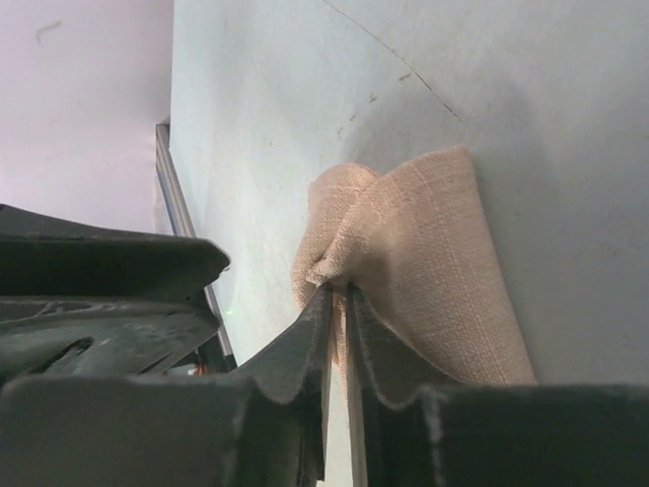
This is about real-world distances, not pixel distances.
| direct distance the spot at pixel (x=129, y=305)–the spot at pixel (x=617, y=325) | 4.9 inches. |
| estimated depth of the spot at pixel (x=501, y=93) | 4.3 inches. |
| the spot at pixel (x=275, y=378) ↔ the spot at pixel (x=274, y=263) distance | 7.9 inches. |
